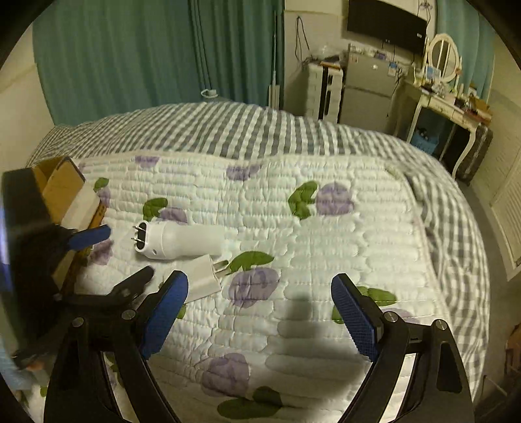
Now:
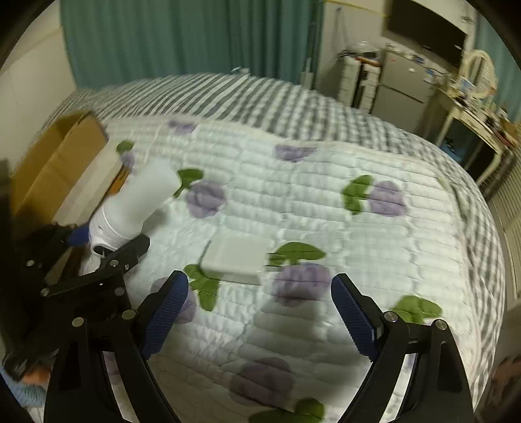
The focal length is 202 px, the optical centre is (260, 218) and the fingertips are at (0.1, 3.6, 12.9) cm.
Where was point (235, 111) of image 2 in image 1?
[193, 139]
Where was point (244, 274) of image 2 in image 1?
[205, 284]
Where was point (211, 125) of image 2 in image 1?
[170, 156]
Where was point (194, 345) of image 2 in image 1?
[172, 350]
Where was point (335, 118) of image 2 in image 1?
[286, 131]
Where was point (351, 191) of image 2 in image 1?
[297, 198]
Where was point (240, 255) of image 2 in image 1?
[200, 268]
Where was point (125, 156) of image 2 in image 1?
[102, 192]
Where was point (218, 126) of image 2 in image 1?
[177, 157]
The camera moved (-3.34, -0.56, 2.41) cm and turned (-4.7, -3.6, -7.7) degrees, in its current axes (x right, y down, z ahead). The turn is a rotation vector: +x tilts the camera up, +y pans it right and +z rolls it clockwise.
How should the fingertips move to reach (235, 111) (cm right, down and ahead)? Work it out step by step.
Match in image 1: (193, 139)
Lens distortion: too large to triangulate
Depth by eye ≈ 25.1 cm
Right of the camera ≈ -3.5 cm
Down from the camera ≈ -15.0 cm
Offset = (right, down, depth) − fingertips = (-3.5, -15.0, 25.1) − (0.1, 3.6, 12.9) = (-3.6, -18.6, 12.2) cm
Would the fingertips close on that exact spot? no
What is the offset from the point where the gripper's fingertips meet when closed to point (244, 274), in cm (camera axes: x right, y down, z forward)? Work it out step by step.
Match in image 1: (205, 284)
Lens distortion: too large to triangulate
Depth by eye ≈ 15.9 cm
Right of the camera ≈ -1.3 cm
Down from the camera ≈ 4.6 cm
Offset = (right, down, depth) − fingertips = (-1.3, 4.6, 15.9) − (0.1, 3.6, 12.9) = (-1.4, 1.0, 3.0) cm
Would the fingertips close on that exact spot? no
